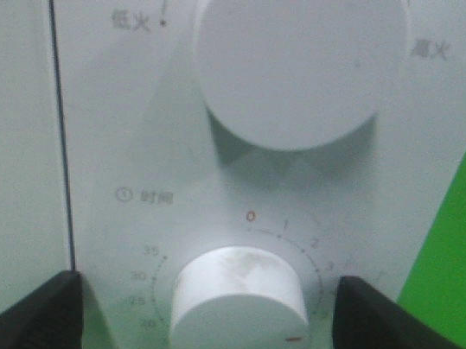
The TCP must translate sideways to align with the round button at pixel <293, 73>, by 1.3 cm to the right.
